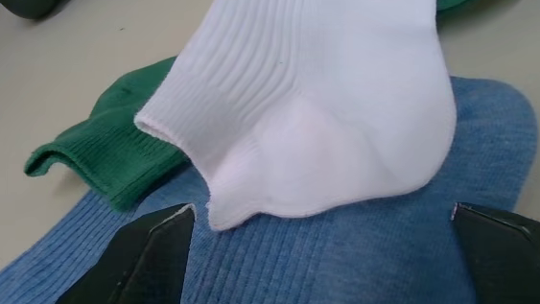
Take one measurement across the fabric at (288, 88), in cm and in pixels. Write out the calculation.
Actual size ≈ 9.4 cm
Opposite edges: (138, 113), (444, 64)
Size in the image = √((444 - 138)² + (113 - 64)²) = 310 px
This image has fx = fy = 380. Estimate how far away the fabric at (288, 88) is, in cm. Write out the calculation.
Distance = focal length × actual size / size in the image = 380 × 9.4 / 310 = 11.5 cm
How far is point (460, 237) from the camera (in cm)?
9.3
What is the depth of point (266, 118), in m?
0.119
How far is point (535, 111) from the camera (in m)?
0.114
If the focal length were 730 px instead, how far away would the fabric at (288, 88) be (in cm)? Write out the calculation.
Distance = focal length × actual size / size in the image = 730 × 9.4 / 310 = 22.1 cm
